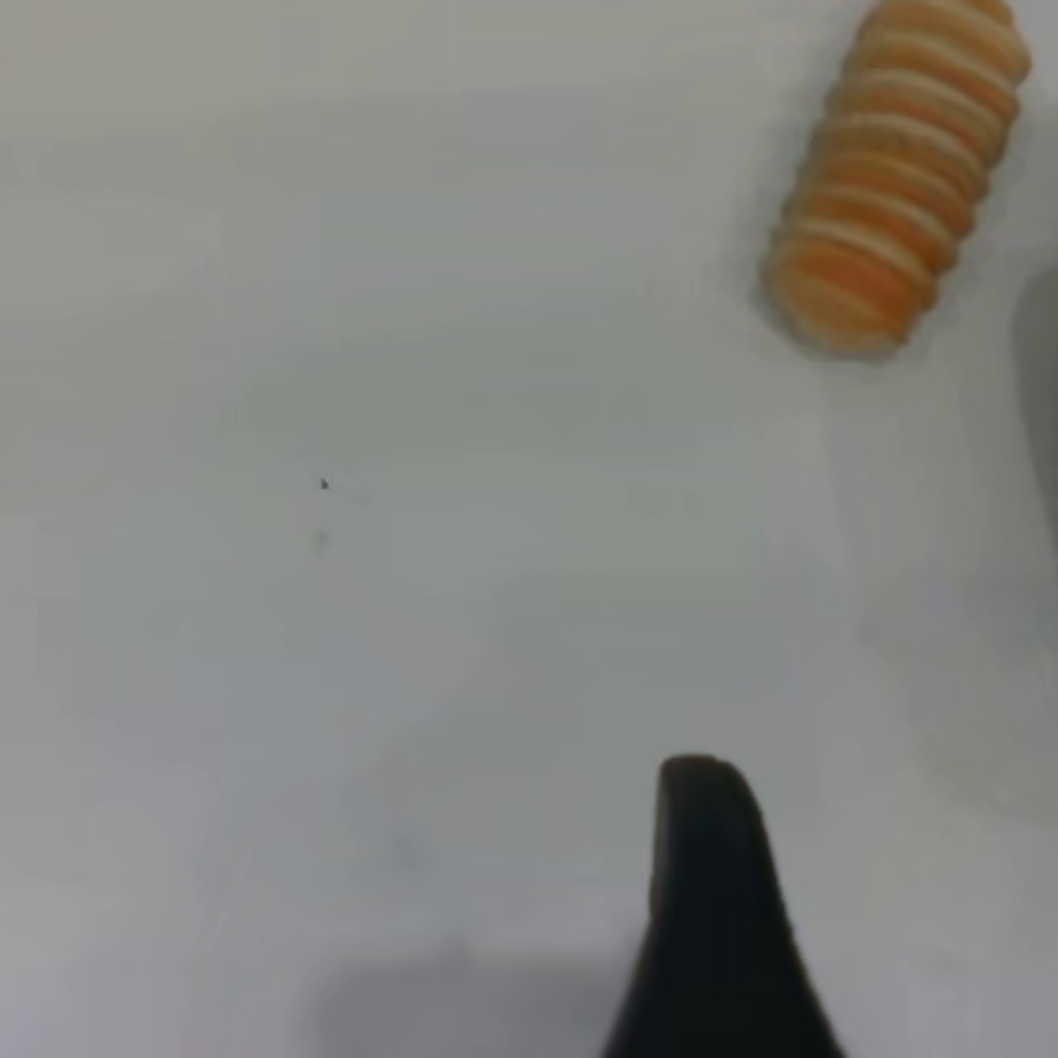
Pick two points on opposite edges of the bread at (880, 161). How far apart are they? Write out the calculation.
Actual size ≈ 6.3 cm
Endpoints: (813, 134), (981, 202)
Apparent size = sqrt((981 - 813)^2 + (202 - 134)^2) = 181 px
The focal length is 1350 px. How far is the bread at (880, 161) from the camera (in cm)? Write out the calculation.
Distance = focal length * actual size / apparent size = 1350 * 6.3 / 181 = 47.0 cm
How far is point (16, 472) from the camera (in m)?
0.503
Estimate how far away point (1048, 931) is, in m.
0.429
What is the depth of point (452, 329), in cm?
50.6
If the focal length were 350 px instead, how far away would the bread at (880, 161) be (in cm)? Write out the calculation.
Distance = focal length * actual size / apparent size = 350 * 6.3 / 181 = 12.2 cm
